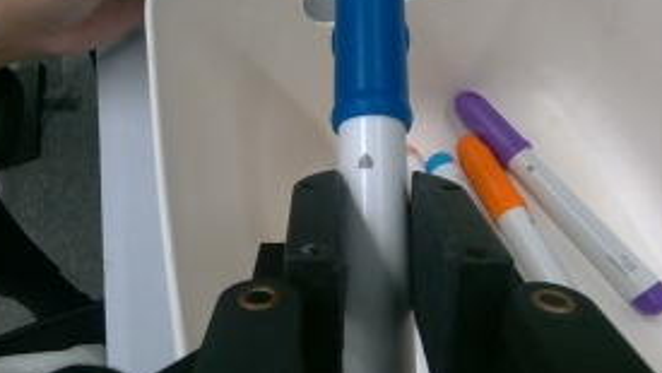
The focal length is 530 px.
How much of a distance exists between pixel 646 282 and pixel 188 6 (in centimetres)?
21.2

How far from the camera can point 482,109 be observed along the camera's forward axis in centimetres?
26.4

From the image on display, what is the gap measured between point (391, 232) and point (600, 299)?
0.176 metres

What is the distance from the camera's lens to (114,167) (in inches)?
12.45

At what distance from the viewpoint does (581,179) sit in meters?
0.256

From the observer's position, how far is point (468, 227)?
8.2 cm

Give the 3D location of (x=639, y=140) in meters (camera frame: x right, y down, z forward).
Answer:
(0.141, -0.021, 0.240)

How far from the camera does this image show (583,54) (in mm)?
249

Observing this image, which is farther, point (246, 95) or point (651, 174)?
point (651, 174)

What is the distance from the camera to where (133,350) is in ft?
0.864

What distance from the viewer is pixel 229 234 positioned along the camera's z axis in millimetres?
158

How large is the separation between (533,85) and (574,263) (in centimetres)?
9.4

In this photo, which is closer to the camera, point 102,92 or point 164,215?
point 164,215

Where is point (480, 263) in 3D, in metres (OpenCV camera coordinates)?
(0.020, 0.011, 0.072)

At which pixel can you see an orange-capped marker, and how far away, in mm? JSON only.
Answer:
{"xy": [499, 205], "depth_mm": 243}

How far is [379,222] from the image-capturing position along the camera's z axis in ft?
0.318

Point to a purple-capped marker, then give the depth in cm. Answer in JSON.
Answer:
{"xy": [559, 200], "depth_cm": 24.3}

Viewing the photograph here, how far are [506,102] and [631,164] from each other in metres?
0.066

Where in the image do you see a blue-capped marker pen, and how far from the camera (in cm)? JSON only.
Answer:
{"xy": [369, 78], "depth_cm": 11.5}

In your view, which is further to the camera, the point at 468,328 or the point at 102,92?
the point at 102,92
